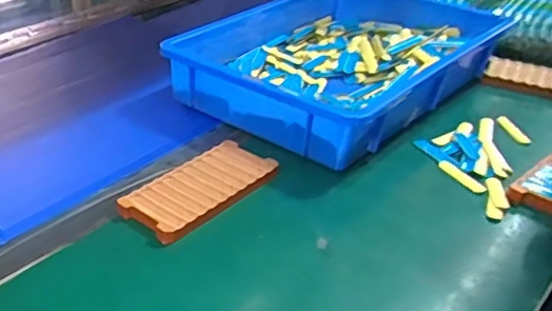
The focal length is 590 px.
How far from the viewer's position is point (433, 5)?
1.03 meters

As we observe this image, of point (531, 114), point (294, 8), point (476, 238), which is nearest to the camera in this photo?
point (476, 238)

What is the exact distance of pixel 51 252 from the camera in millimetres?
515

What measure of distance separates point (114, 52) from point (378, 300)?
24.11 inches

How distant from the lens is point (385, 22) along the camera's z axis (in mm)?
1051

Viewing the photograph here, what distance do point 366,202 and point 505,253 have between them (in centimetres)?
13.5

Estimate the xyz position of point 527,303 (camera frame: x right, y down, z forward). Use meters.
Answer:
(0.212, 0.130, 0.554)

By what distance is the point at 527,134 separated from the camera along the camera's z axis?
2.738 ft

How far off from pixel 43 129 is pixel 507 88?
25.66 inches

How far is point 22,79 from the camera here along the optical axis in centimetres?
81.0

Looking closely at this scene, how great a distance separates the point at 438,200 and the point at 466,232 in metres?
0.05

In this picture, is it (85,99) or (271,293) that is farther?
(85,99)

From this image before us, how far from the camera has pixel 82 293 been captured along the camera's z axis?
1.584 feet

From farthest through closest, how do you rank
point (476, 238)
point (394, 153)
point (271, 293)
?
point (394, 153)
point (476, 238)
point (271, 293)

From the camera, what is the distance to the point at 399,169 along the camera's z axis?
0.71 metres

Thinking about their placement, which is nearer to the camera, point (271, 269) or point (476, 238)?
point (271, 269)

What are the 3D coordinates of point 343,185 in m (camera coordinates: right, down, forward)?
(0.070, 0.034, 0.673)

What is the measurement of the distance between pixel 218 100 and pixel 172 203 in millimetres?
209

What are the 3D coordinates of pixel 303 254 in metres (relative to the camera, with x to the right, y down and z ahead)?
(0.024, 0.094, 0.562)

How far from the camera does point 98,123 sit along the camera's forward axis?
2.443 ft

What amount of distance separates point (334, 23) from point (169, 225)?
0.61 metres

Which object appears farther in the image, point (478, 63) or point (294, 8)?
point (294, 8)

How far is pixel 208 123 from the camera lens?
0.76 meters
